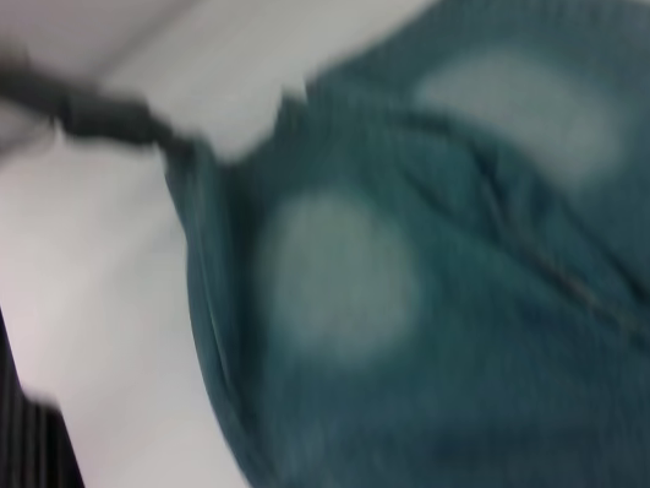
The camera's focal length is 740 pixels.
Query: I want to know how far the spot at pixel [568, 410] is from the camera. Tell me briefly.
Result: Looks like 319 mm.
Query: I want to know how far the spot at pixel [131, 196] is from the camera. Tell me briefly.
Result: Looks like 661 mm.
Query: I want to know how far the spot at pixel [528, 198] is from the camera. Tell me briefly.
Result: Looks like 399 mm.
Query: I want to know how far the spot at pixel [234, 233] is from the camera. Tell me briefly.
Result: Looks like 539 mm.
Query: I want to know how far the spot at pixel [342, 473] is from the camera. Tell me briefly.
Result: Looks like 361 mm.
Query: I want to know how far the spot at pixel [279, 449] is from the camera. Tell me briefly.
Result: Looks like 394 mm.
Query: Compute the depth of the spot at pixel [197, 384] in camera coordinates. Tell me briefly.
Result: Maybe 463 mm.
